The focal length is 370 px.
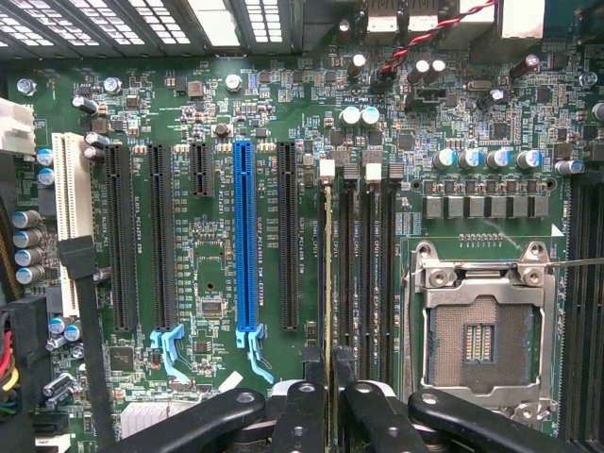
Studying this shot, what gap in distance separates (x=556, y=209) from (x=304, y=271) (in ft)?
0.425

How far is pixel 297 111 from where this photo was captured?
0.180 meters

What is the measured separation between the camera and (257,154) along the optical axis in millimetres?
182

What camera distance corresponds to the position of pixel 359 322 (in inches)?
7.35

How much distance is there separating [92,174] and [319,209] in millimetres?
113

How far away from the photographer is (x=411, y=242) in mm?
185

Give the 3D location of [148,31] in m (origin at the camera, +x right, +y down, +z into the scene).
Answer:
(-0.063, -0.083, 0.153)

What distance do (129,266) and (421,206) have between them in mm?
147

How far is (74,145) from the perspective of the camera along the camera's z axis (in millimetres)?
169

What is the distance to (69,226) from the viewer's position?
0.567ft

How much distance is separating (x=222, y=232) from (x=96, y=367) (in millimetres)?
92

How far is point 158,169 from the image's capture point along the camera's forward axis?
17.6 cm

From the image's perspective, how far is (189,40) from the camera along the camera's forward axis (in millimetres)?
162

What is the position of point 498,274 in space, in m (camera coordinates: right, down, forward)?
(0.098, 0.021, 0.183)

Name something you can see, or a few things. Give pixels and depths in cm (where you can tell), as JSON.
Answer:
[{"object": "ram", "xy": [328, 283]}, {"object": "shared green printed-circuit motherboard", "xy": [244, 112], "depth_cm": 18.0}]
